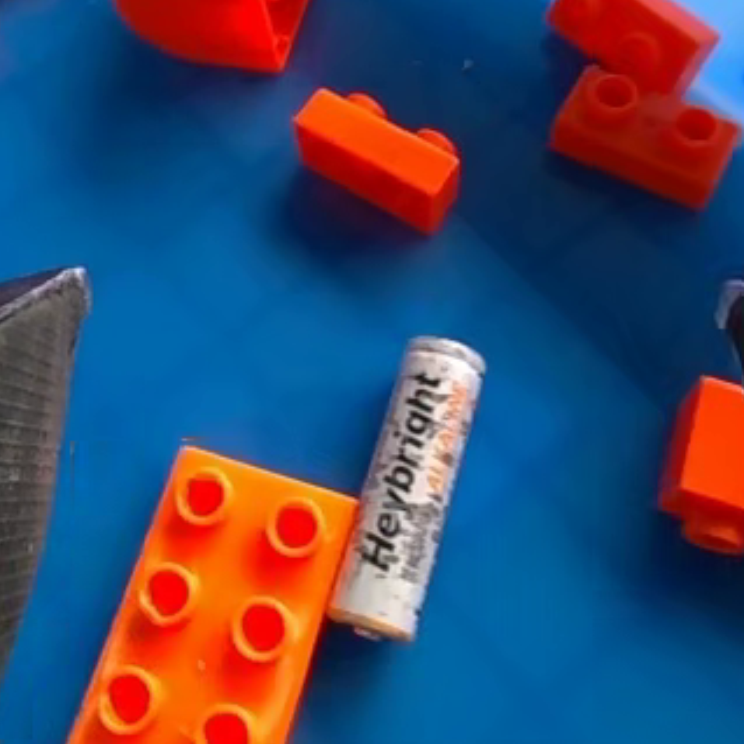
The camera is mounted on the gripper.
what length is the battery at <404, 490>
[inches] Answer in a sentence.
Taking its longest dimension, the battery at <404, 490> measures about 1.9 in.
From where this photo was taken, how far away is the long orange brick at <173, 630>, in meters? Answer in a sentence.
The distance from the camera to the long orange brick at <173, 630> is 0.140 m.
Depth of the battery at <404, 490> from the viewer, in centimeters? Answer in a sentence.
Relative to the camera, the battery at <404, 490> sits at a depth of 14.5 cm.
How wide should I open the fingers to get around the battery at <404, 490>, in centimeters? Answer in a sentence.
For the battery at <404, 490>, the width is 1.4 cm.
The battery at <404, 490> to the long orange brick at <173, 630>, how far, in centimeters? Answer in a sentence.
Between the battery at <404, 490> and the long orange brick at <173, 630>, the distance is 4.1 cm.
